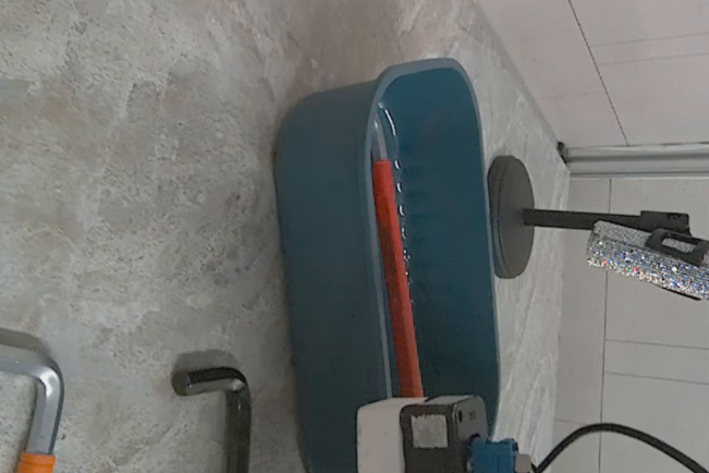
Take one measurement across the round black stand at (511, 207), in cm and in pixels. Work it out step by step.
Actual span ~ 11.0 cm
Endpoints: (508, 154), (516, 276)
Span in the image = sqrt((516 - 508)**2 + (276 - 154)**2) = 122 px
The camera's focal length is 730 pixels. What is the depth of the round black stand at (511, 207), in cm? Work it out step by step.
Distance from the camera = focal length * actual span / span in the image = 730 * 11.0 / 122 = 65.8 cm
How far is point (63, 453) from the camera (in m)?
0.270
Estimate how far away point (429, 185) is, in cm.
49.9
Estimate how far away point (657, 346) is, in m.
0.861
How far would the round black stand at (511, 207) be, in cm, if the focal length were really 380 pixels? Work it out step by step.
Distance from the camera = focal length * actual span / span in the image = 380 * 11.0 / 122 = 34.3 cm
